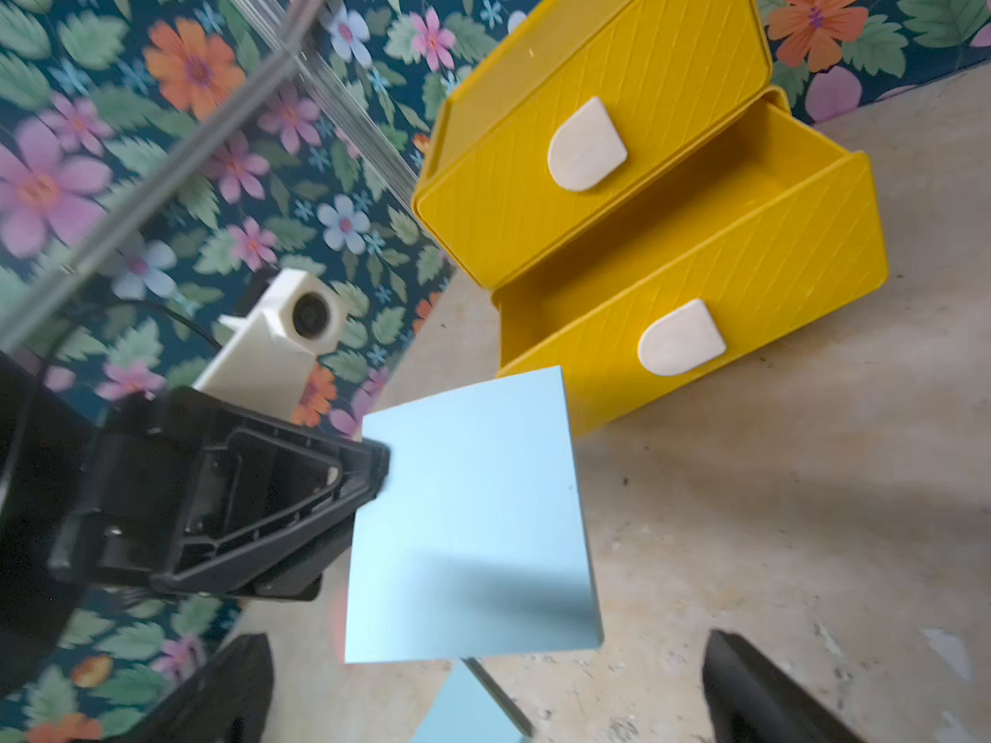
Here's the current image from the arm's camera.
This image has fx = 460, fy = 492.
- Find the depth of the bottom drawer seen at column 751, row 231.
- 19.9 cm
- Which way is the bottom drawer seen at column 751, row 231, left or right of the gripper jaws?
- Right
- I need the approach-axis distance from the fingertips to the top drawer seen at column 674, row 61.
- 22.4 cm
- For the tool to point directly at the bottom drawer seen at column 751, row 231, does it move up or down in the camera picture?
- Up
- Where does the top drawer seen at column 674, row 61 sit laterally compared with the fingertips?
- Right 10.1 cm
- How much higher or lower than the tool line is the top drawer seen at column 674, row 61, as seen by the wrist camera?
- Up 12.8 cm
